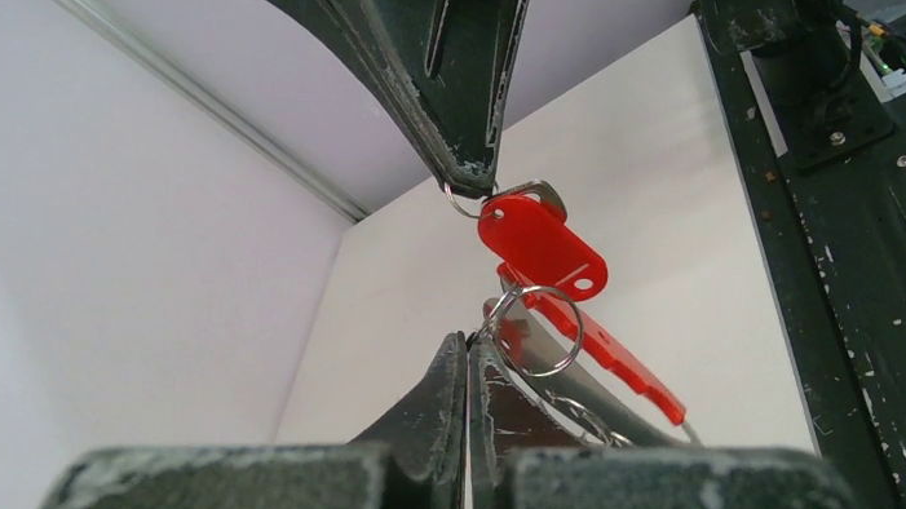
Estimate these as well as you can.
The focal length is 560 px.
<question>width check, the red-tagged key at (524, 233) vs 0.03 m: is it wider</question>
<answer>no</answer>
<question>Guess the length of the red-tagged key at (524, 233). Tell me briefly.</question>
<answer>around 0.046 m</answer>
